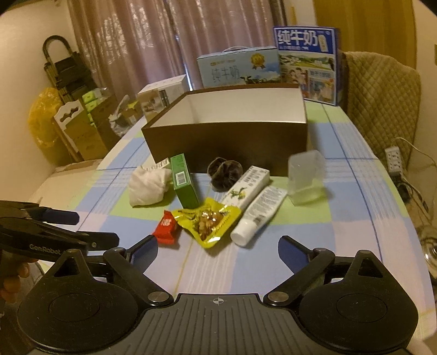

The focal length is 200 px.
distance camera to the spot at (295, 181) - 30 centimetres
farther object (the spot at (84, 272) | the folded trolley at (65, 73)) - the folded trolley at (65, 73)
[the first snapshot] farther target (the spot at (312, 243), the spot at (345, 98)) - the spot at (345, 98)
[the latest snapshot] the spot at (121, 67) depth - 147 centimetres
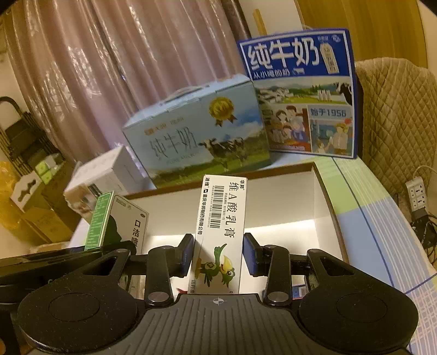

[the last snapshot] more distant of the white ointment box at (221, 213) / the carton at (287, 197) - the carton
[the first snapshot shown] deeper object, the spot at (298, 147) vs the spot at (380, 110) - the spot at (380, 110)
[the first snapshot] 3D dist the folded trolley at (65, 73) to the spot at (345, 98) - 215 centimetres
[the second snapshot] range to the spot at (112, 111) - 126 centimetres
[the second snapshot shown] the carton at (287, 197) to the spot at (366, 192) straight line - 18 centimetres
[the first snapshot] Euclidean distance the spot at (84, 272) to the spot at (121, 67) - 200 centimetres
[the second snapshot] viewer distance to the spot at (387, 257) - 21 centimetres
